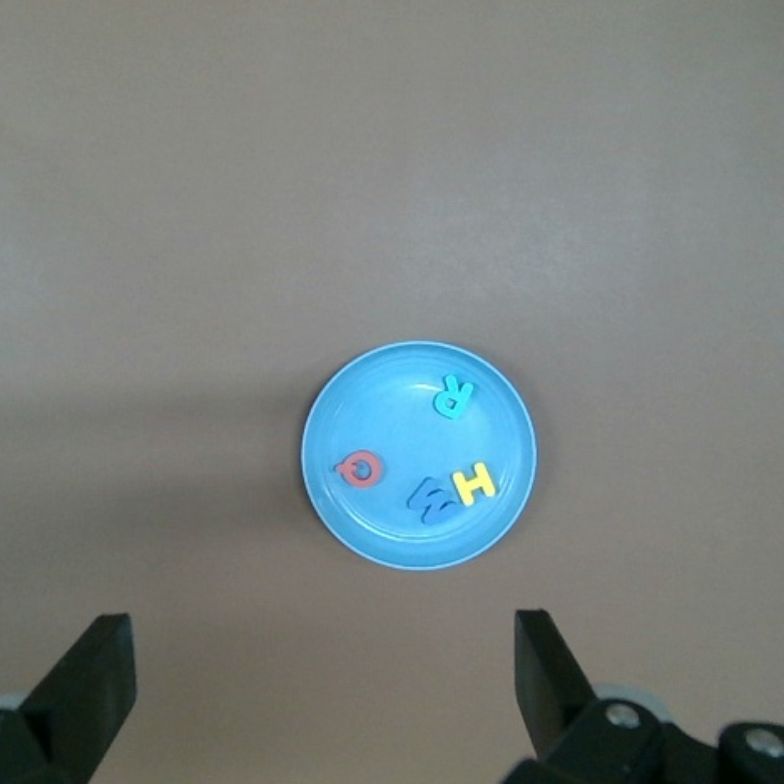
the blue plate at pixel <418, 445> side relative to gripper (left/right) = right
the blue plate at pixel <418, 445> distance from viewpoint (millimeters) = 564
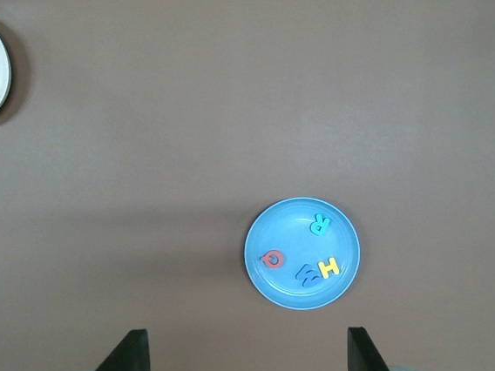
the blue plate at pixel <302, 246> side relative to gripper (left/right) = right
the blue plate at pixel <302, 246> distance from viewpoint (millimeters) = 596
